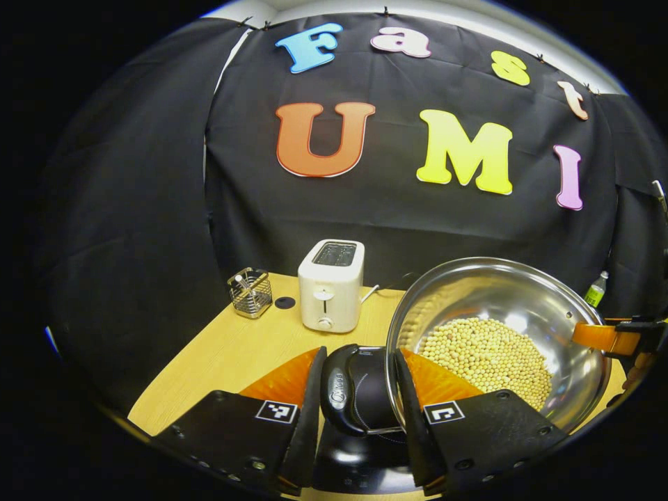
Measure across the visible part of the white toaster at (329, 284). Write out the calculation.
True size: about 11.4 cm
Edge pixels: (299, 283), (360, 287)
Size in pixels = sqrt((360 - 299)^2 + (287 - 283)^2) = 61 px
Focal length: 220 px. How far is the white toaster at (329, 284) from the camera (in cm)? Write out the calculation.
Distance = focal length * true size / size in pixels = 220 * 11.4 / 61 = 41.1 cm
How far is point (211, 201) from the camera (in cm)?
60.7
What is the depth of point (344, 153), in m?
0.591
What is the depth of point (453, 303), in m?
0.219
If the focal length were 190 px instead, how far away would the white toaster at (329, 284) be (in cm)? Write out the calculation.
Distance = focal length * true size / size in pixels = 190 * 11.4 / 61 = 35.5 cm
